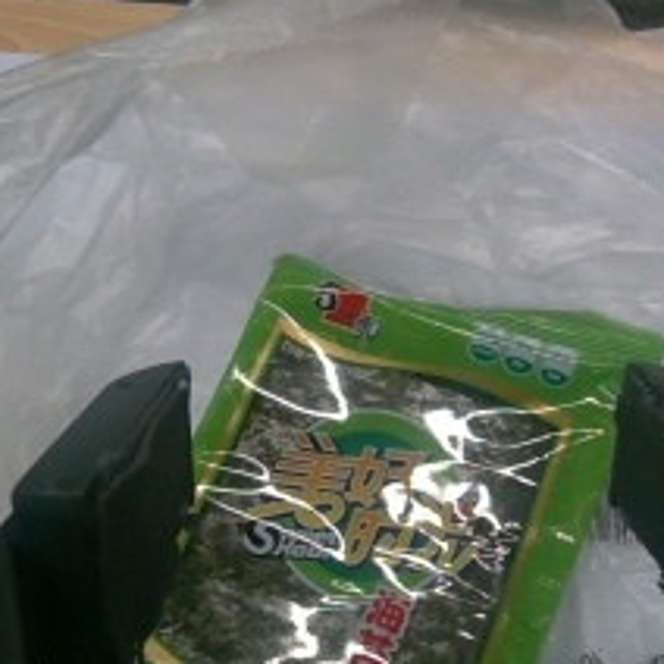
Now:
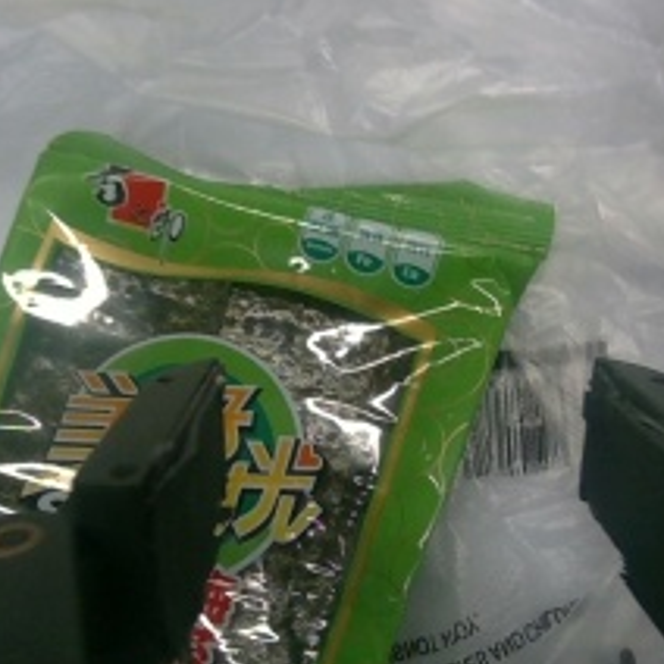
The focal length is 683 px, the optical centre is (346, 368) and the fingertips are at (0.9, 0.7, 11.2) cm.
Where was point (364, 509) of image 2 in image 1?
[512, 555]
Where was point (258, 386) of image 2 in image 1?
[430, 453]
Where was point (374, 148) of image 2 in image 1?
[518, 282]
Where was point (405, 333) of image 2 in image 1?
[546, 420]
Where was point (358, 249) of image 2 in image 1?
[514, 355]
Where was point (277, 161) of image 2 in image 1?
[438, 286]
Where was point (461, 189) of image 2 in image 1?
[590, 317]
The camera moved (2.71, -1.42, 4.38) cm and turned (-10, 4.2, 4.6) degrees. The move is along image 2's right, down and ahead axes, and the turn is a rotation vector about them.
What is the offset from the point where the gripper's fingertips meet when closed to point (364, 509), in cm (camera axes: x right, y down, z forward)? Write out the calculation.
In image 1: (512, 555)
Lens distortion: small
With the camera's turn undone = (512, 555) rotated by (10, -4.2, -4.6) degrees = (465, 419)
Disparity in x = 465 - 364 = 101 px
Pixels from centre = 465 - 346 = 119 px
Depth = (focal length · move right - pixels from centre · move ahead) / disparity = (683 · 2.71 - 119 · 4.38) / 101 = (1850.93 - 521.22) / 101 = 1329.71 / 101 = 13.2 cm
Right of the camera = (x - centre x) · depth / focal length = (364 - 346) · 13.2 / 683 = 0.3 cm
Down from the camera = (y - centre y) · depth / focal length = (509 - 368) · 13.2 / 683 = 2.7 cm
From the fingertips = (right, down, depth) - fingertips = (0.3, 2.7, 13.2) - (0.9, 0.7, 11.2) = (-0.6, 2.0, 2.0) cm
Between the fingers? no
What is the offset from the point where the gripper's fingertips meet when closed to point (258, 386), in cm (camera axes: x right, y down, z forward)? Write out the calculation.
In image 1: (430, 453)
Lens distortion: small
With the camera's turn undone = (430, 453) rotated by (10, -4.2, -4.6) degrees = (381, 328)
Disparity in x = 381 - 258 = 123 px
Pixels from centre = 381 - 346 = 35 px
Depth = (focal length · move right - pixels from centre · move ahead) / disparity = (683 · 2.71 - 35 · 4.38) / 123 = (1850.93 - 153.3) / 123 = 1697.63 / 123 = 13.8 cm
Right of the camera = (x - centre x) · depth / focal length = (258 - 346) · 13.8 / 683 = -1.8 cm
Down from the camera = (y - centre y) · depth / focal length = (386 - 368) · 13.8 / 683 = 0.4 cm
From the fingertips = (right, down, depth) - fingertips = (-1.8, 0.4, 13.8) - (0.9, 0.7, 11.2) = (-2.7, -0.3, 2.6) cm
Between the fingers? no
